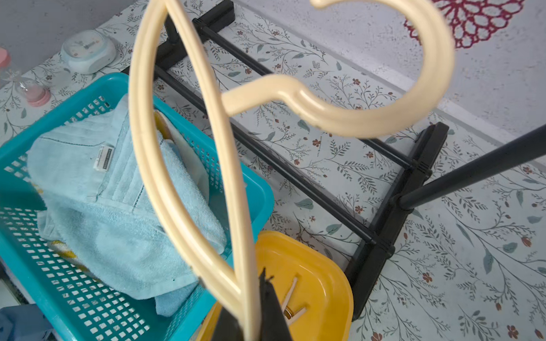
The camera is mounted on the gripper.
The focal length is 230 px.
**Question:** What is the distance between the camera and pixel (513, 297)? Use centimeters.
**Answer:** Looks like 40.1 cm.

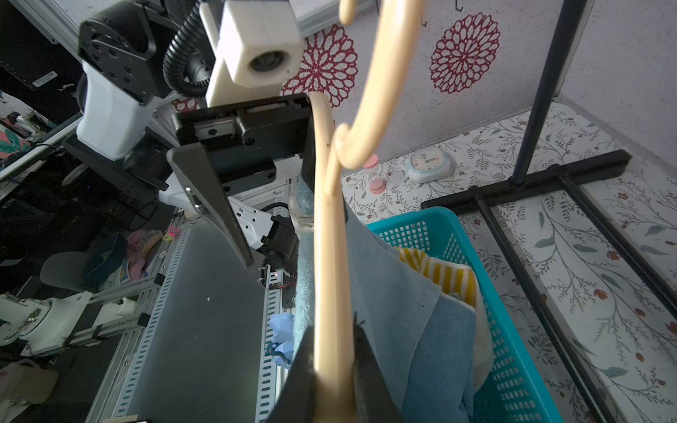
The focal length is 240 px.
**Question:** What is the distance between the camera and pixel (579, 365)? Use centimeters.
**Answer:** Looks like 31.5 cm.

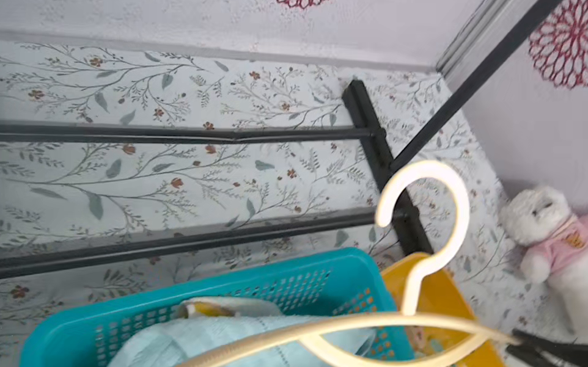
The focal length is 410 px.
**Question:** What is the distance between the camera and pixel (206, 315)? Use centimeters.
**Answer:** Looks like 39.8 cm.

